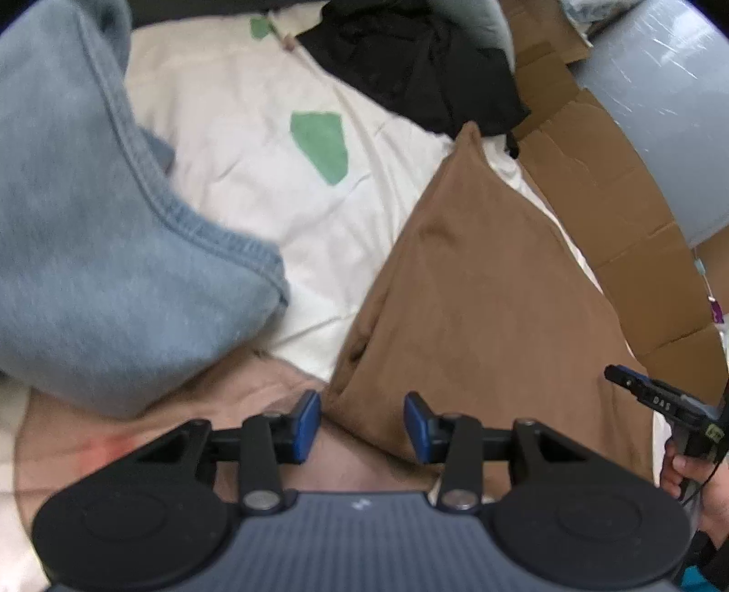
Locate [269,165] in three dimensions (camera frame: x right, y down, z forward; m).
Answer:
(-0.057, -0.091, 0.186)

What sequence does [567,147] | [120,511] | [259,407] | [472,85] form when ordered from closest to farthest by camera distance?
[120,511]
[259,407]
[472,85]
[567,147]

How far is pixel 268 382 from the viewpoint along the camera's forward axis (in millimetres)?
148

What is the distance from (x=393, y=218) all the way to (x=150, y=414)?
7.75 inches

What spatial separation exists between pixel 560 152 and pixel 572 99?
0.371ft

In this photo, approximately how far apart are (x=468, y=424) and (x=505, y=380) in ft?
0.508

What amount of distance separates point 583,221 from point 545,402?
46.8cm

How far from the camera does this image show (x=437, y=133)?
31.2cm

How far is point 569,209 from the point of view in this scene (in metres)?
0.542

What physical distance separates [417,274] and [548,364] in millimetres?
160

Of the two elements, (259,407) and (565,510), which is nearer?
(565,510)

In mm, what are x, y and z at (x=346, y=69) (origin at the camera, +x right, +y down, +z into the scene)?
(-17, -247, 273)

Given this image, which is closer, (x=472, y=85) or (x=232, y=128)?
(x=232, y=128)

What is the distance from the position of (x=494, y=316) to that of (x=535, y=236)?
6.21 inches

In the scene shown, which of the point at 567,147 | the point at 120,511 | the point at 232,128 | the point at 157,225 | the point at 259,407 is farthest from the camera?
the point at 567,147

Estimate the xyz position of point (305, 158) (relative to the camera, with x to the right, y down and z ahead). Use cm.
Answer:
(-3.8, -10.3, 20.3)

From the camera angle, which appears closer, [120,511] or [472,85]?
[120,511]

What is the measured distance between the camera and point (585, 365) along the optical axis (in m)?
0.314

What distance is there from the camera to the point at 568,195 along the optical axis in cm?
53.3

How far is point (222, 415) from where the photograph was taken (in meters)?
0.130

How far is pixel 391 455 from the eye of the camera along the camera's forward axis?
0.167 m

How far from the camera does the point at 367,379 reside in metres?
0.168

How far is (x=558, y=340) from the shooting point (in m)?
0.296
